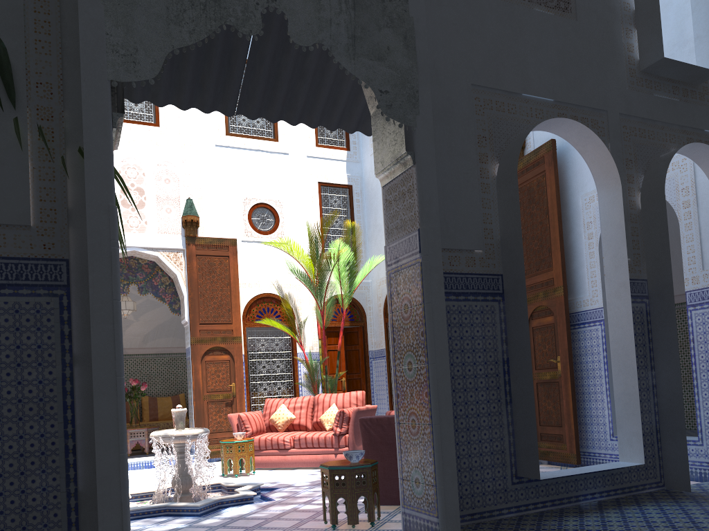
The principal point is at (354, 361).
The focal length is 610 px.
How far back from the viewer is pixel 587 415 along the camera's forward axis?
4.56m

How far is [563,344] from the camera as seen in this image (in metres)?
4.60

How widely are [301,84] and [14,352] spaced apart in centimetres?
192

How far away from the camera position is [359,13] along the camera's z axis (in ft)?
7.35

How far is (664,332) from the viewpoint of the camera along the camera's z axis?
3.14 metres

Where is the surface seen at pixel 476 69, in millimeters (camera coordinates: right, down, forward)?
(569, -1360, 2824)

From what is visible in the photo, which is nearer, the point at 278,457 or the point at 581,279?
the point at 581,279

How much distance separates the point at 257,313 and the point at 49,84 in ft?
16.6

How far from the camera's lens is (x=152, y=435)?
4148mm

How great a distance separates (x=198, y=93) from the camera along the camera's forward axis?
9.65 ft

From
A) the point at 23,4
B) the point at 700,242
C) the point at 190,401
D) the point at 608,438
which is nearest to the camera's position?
the point at 23,4

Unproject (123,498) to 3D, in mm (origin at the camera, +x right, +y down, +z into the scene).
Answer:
(-680, 406, 1786)

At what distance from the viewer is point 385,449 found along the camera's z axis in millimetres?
3498

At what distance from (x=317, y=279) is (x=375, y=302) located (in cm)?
113

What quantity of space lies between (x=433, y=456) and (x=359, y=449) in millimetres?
3350

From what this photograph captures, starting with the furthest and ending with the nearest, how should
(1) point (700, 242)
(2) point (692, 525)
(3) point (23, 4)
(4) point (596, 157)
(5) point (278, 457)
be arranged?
(5) point (278, 457), (1) point (700, 242), (4) point (596, 157), (2) point (692, 525), (3) point (23, 4)

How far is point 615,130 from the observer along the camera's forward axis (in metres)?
3.19

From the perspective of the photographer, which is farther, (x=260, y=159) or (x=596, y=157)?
(x=260, y=159)

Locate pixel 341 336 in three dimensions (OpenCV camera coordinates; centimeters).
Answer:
(-14, -27, 662)

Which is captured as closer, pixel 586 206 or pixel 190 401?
pixel 586 206

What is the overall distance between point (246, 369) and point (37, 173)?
5.03 meters

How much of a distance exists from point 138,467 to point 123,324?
293 cm

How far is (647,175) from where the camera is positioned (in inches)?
128
